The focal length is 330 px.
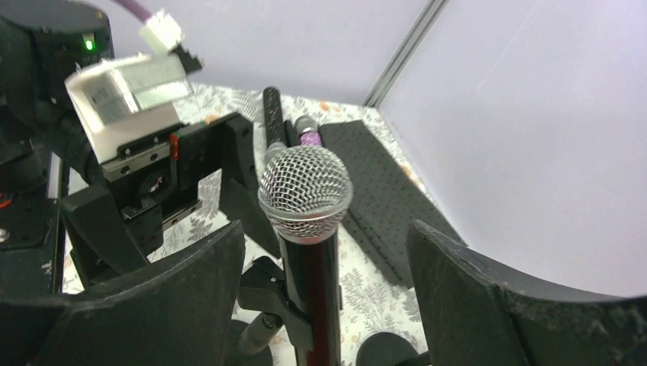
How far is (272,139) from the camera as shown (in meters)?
0.632

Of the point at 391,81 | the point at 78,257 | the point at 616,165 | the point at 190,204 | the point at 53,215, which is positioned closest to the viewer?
the point at 78,257

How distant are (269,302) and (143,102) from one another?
0.155 metres

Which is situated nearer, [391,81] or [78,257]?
[78,257]

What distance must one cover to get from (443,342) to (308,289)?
10.7 centimetres

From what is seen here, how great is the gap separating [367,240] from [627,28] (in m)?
0.530

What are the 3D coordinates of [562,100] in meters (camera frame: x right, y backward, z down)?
(0.422, -0.583, -0.155)

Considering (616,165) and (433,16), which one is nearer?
(616,165)

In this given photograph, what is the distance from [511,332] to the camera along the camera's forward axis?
0.064m

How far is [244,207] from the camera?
0.920 feet

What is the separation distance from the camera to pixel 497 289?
7.3 centimetres

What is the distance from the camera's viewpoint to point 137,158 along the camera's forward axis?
0.677 feet

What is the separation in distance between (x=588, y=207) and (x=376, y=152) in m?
0.416

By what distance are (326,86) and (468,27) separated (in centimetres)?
36.0

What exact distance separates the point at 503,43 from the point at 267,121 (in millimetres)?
507

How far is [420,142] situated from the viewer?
2.786ft

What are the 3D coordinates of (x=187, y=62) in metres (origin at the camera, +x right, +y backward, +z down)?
(-0.080, -0.189, -0.071)

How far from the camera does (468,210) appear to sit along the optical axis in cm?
74.3

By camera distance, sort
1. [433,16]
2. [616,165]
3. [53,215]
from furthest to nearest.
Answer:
[433,16] → [616,165] → [53,215]

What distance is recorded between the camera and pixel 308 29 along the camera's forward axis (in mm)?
727

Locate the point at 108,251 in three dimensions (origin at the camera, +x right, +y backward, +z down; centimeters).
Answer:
(-12.4, -18.7, 3.7)

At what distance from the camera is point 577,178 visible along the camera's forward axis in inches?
22.36

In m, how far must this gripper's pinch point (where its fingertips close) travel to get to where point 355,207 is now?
0.483

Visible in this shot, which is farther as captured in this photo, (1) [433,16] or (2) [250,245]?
(1) [433,16]

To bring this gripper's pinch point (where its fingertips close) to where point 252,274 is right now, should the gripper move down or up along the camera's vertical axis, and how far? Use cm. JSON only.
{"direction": "down", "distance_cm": 4.9}

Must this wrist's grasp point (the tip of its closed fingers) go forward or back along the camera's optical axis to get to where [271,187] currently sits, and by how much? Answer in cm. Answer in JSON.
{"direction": "forward", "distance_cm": 2.2}

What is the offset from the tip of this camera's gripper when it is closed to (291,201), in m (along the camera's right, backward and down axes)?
(-0.017, -0.018, -0.011)
